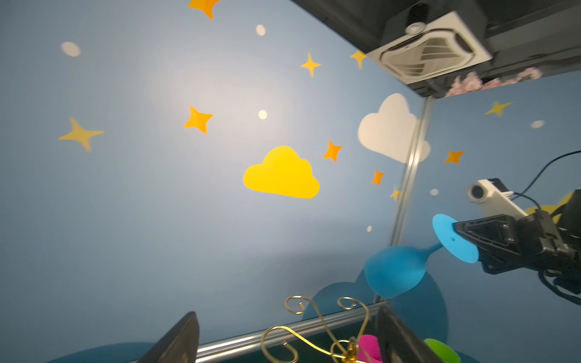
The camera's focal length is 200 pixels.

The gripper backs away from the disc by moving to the left.
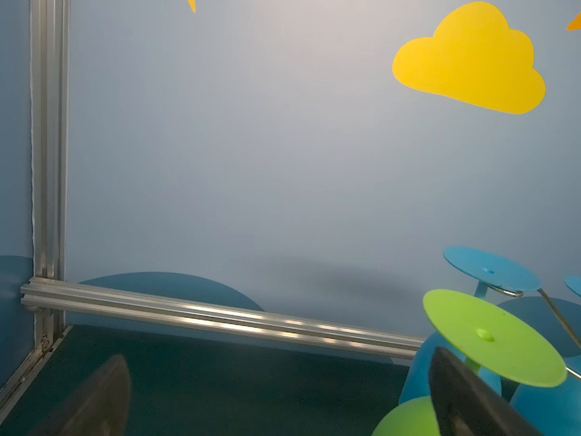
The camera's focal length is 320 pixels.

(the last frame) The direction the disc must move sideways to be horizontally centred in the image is left.
